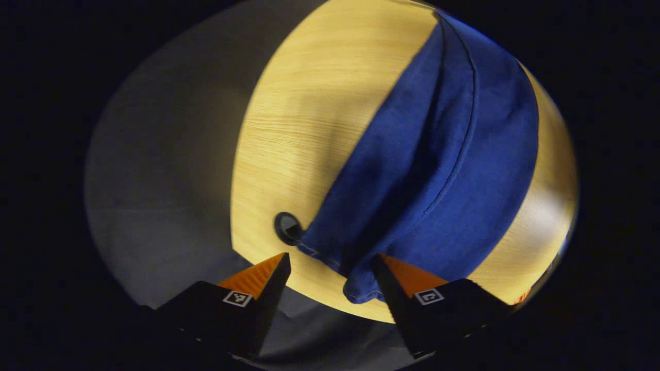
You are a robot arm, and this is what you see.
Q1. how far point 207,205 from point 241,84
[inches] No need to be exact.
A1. 9

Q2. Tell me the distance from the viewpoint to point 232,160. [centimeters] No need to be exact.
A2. 24

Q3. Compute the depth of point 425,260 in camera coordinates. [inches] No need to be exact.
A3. 5

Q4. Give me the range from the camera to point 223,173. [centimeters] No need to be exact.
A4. 23

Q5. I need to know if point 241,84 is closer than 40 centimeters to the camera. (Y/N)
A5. Y

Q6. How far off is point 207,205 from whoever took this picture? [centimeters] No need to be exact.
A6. 21

